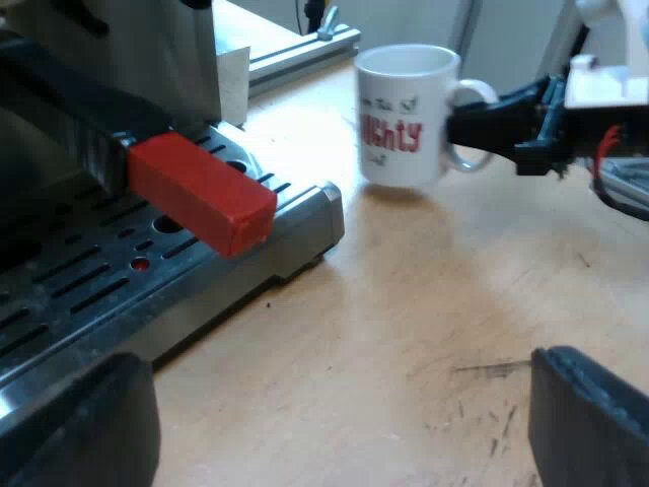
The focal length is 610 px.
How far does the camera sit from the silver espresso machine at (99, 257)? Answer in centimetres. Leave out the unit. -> 34.8
